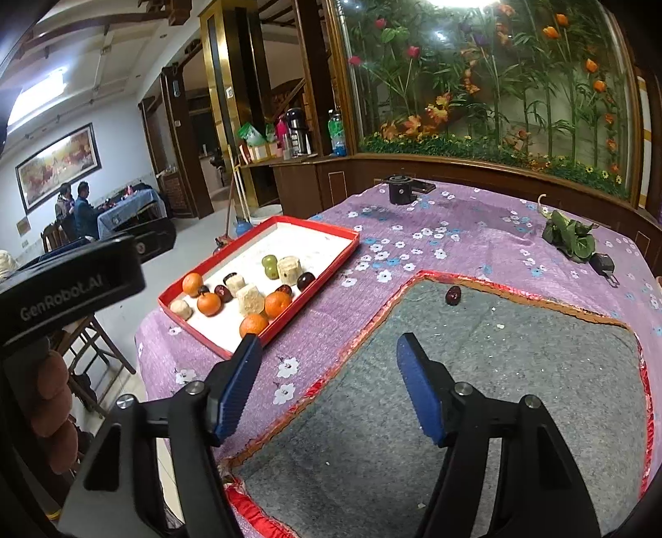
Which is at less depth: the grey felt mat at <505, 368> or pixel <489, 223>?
Looks like the grey felt mat at <505, 368>.
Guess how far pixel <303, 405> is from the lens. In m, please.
Pixel <303, 405> sits about 0.20 m away.
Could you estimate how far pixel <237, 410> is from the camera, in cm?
Roughly 8 cm from the viewpoint.
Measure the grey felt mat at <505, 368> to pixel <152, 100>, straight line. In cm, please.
Roughly 559 cm.
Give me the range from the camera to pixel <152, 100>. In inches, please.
It's about 122 in away.
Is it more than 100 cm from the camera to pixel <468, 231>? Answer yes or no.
No.
